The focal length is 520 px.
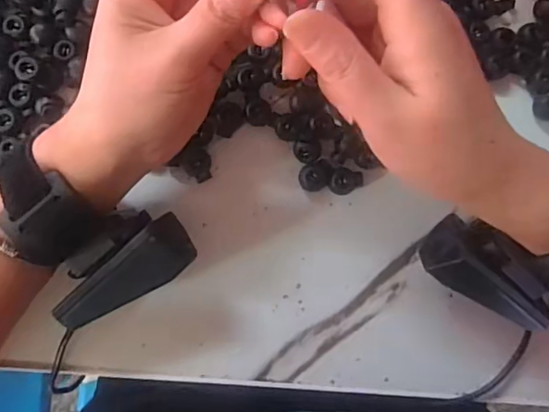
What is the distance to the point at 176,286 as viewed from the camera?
309 mm

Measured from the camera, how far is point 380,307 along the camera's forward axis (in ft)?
1.041

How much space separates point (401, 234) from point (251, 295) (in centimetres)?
9.3

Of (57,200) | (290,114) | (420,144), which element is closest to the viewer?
(420,144)

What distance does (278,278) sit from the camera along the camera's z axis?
0.313 meters

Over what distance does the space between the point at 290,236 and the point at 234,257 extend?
0.112 feet

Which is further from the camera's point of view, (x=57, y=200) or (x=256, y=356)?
(x=256, y=356)

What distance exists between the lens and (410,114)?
0.194 meters

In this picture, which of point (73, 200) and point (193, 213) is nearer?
point (73, 200)

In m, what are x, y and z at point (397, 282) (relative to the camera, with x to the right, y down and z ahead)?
(0.070, 0.041, 0.316)

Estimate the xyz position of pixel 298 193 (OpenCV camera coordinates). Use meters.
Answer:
(0.014, -0.009, 0.309)

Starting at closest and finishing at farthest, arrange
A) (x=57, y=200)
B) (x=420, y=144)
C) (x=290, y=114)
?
(x=420, y=144) → (x=57, y=200) → (x=290, y=114)

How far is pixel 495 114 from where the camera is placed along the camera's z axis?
0.685 feet

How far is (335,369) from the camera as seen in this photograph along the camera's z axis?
12.54 inches

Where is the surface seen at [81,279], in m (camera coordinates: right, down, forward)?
(-0.094, 0.034, 0.262)

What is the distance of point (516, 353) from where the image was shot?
31.8cm

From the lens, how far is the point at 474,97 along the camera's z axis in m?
0.195

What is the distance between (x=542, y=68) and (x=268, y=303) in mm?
208

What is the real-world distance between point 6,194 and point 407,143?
0.171 metres

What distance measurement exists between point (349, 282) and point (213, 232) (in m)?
0.083

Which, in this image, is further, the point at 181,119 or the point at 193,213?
the point at 193,213

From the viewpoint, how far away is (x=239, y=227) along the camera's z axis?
0.308m

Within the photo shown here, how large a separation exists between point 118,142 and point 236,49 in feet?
0.242
